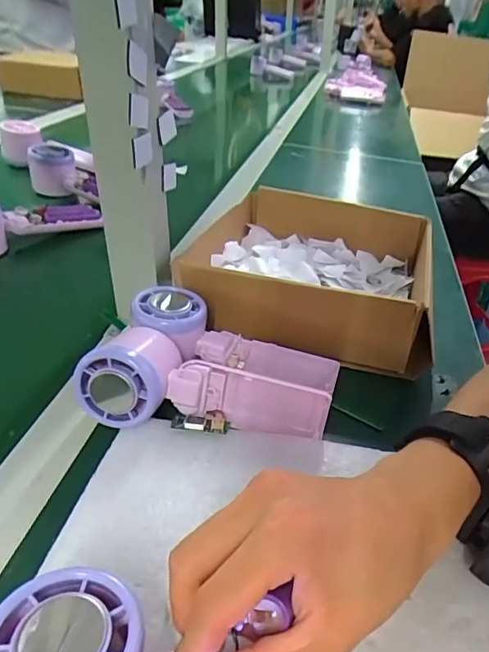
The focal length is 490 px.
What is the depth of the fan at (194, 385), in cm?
33.9
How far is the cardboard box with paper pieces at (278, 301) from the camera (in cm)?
49.7
